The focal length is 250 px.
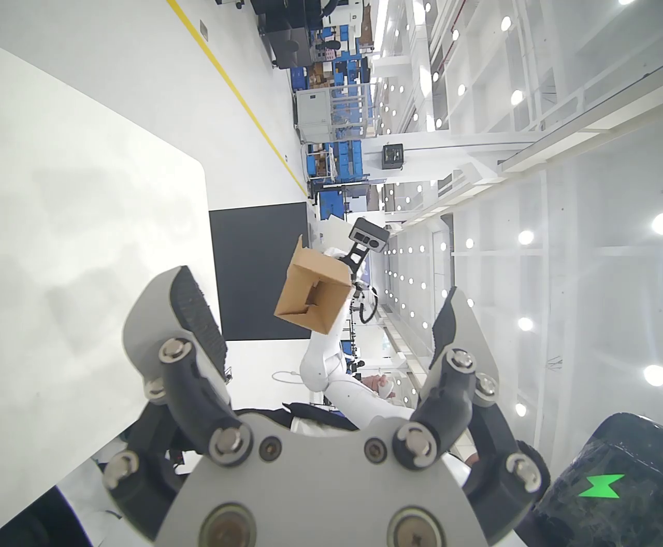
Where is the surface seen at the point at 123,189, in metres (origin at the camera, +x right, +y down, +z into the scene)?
(-0.393, -0.170, 0.465)

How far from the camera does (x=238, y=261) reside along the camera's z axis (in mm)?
1337

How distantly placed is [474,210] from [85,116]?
20.922 feet

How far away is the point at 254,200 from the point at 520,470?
3196 mm

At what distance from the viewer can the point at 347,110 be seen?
5.380 m

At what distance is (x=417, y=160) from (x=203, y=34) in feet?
14.316

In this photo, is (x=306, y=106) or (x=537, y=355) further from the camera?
(x=306, y=106)

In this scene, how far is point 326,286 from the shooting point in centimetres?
34.3

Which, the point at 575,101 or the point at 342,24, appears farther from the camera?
the point at 342,24

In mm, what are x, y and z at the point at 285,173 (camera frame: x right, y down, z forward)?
(-681, -1864, 4425)

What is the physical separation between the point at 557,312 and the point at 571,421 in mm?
1626

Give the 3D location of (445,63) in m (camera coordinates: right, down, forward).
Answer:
(2.625, -4.599, 5.040)

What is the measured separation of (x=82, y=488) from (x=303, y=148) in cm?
665.1

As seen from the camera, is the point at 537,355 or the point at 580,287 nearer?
the point at 580,287

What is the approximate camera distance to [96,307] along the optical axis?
1.312 feet

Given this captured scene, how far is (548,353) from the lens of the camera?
12.354 ft

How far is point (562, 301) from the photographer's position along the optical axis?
357.0 cm

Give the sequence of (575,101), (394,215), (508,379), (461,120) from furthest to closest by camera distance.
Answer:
(394,215) → (461,120) → (508,379) → (575,101)

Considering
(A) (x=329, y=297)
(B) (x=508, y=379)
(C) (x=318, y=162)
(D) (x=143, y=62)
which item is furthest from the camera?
(C) (x=318, y=162)

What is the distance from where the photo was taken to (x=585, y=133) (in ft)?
9.412

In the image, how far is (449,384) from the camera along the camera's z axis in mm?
75

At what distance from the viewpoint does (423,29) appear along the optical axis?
16.681 ft

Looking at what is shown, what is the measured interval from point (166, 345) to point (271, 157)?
4108 mm
